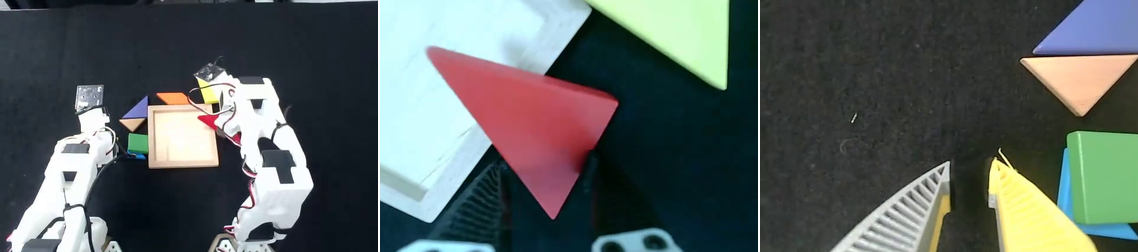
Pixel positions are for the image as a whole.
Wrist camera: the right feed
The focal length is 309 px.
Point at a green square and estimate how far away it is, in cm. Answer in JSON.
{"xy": [1111, 176], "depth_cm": 12.3}
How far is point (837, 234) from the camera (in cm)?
13.4
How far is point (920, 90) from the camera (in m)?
0.133
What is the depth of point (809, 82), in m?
0.133
